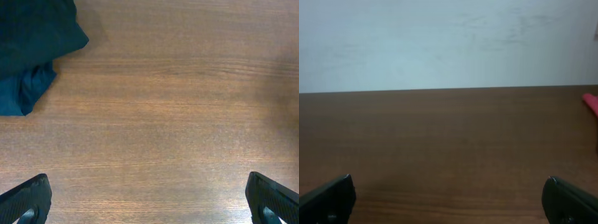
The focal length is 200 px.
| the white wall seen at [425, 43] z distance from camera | 576 millimeters. |
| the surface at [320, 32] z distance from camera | 577 millimeters. |
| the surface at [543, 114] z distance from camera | 473 millimeters. |
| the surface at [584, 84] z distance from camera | 606 millimeters. |
